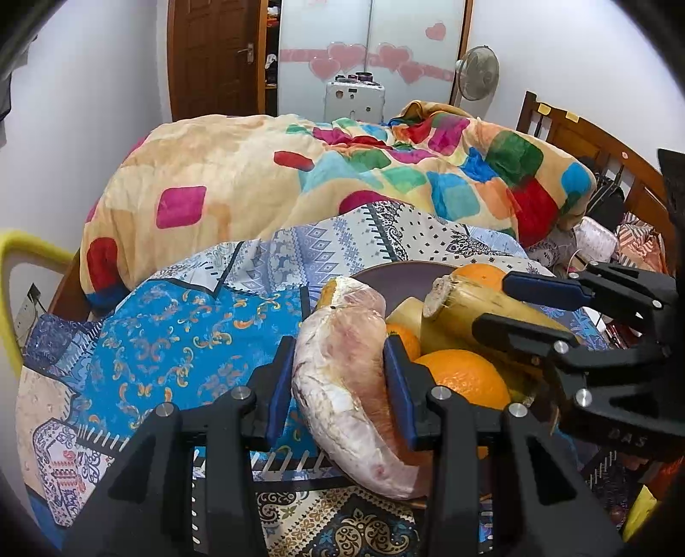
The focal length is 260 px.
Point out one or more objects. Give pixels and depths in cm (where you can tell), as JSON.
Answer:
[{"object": "wooden door", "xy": [214, 56]}, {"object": "white case", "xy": [353, 101], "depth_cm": 130.8}, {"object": "large orange", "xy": [467, 377], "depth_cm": 9.7}, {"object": "wrapped pomelo wedge", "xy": [343, 326], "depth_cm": 11.4}, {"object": "purple plate", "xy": [398, 274], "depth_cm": 22.2}]

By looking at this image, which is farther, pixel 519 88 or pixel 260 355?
pixel 519 88

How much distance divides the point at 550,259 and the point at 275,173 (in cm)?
68.9

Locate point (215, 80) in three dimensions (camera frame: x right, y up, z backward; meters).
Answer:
(-1.113, 1.712, -1.620)

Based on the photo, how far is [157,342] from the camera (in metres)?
0.167

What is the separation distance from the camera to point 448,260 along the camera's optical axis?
0.310 meters

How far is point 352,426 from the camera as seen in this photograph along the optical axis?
0.077 m

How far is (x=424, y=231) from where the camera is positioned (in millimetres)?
372

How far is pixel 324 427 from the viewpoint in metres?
0.077

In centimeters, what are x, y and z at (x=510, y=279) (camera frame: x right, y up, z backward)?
(10.2, -0.2, -13.8)

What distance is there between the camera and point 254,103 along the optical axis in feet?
6.125

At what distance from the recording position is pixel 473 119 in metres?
0.629

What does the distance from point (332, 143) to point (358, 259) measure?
0.532 meters

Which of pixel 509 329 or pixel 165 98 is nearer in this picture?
pixel 509 329

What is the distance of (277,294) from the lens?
215 mm

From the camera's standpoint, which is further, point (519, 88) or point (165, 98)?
point (165, 98)

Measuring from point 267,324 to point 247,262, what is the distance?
16.8 centimetres

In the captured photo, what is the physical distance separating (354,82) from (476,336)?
1688 millimetres
